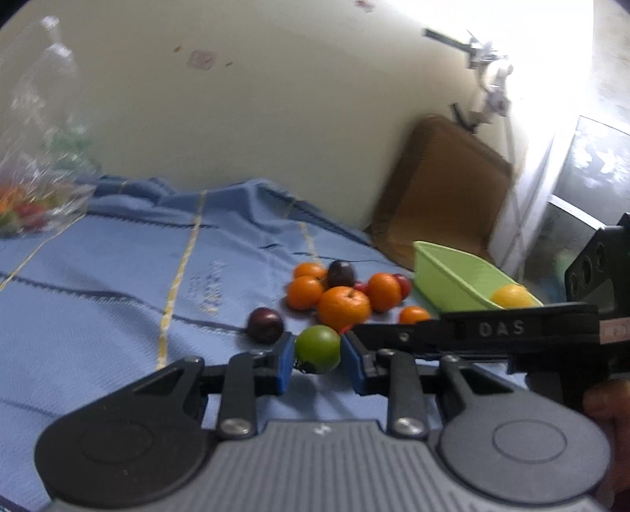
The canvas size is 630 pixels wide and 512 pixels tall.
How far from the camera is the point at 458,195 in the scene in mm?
541

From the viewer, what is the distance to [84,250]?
0.203 meters

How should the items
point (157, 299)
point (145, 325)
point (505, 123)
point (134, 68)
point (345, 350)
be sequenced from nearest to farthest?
point (345, 350) → point (145, 325) → point (157, 299) → point (134, 68) → point (505, 123)

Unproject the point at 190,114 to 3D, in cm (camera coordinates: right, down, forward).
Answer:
(-17.9, -21.2, 32.9)

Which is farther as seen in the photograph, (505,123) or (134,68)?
(505,123)

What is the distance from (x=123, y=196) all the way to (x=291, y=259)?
23.3 centimetres

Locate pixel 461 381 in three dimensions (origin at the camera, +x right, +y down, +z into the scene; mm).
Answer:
(43, 34, 78)

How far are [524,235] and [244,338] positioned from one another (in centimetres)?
75.5

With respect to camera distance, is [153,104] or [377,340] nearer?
[377,340]

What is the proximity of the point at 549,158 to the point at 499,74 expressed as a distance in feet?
1.023

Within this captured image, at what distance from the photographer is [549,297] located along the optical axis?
0.579m

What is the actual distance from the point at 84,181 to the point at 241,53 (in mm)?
260

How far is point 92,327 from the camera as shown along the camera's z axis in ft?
0.468

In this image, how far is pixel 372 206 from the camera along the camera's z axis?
513 millimetres

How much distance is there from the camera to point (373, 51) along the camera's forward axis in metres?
0.360

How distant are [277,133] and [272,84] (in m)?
0.076

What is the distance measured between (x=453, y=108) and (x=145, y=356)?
592mm

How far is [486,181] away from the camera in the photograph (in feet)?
1.802

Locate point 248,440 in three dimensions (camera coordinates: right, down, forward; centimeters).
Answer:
(-1.5, 3.5, 5.2)

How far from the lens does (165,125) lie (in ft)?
1.059

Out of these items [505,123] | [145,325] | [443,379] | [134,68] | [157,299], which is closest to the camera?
[443,379]

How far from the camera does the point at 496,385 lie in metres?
0.072
